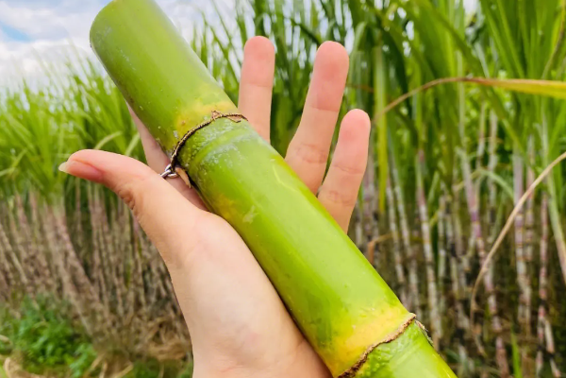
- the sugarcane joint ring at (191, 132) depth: 10 in
